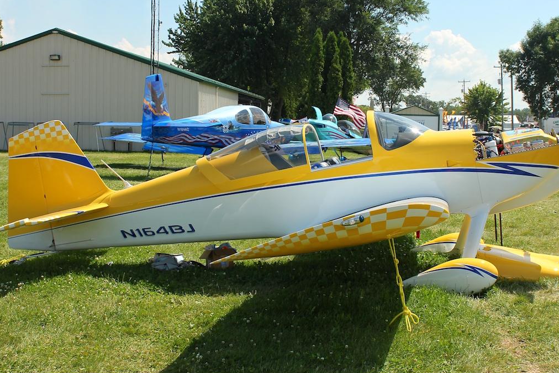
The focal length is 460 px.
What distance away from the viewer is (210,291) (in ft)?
16.9

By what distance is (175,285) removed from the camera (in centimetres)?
530

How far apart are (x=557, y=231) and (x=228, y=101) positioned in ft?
78.4

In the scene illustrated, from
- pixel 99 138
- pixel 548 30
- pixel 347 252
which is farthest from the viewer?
pixel 548 30

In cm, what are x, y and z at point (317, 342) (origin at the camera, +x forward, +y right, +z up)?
(398, 33, -134)

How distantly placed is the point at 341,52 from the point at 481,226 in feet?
102

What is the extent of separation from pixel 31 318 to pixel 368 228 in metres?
3.25

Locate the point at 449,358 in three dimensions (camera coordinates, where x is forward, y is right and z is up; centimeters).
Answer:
(372, 138, -140)

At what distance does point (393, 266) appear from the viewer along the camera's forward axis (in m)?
5.86

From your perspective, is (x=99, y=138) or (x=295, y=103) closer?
(x=99, y=138)

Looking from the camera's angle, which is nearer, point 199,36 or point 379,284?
point 379,284

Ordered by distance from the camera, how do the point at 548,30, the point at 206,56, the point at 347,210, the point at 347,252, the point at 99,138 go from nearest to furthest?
the point at 347,210, the point at 347,252, the point at 99,138, the point at 206,56, the point at 548,30

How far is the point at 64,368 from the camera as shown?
3.66 meters

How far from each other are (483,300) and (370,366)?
1825mm

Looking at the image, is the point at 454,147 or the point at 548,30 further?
the point at 548,30

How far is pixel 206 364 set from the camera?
3686 millimetres

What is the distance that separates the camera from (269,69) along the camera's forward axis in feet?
128

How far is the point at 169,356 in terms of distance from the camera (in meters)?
3.83

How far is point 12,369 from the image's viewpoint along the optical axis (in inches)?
143

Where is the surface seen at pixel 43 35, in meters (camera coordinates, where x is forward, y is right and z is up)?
(24.60, -12.50, 8.05)

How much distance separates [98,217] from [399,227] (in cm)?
349

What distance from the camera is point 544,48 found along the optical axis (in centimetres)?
5434

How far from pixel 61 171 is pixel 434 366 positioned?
4.62 meters
